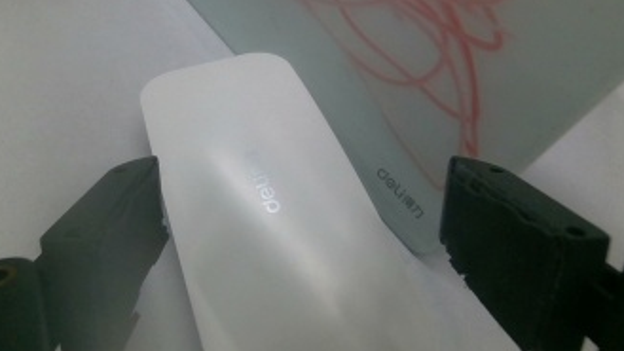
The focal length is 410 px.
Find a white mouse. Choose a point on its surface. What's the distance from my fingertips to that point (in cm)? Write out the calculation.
Where the fingertips would meet: at (299, 179), depth ≈ 11.2 cm
White mouse: at (313, 315), depth ≈ 10.7 cm
Forward = object depth - fingertip depth = 10.7 - 11.2 = -0.5 cm
Right of the fingertips ≈ 0.3 cm
Down from the fingertips ≈ 3.5 cm
Straight-line distance = √(forward² + right² + down²) = √((-0.5)² + 0.3² + 3.5²) = 3.5 cm
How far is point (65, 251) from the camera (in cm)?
6.4
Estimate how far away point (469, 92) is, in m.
0.120
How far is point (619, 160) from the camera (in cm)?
17.5
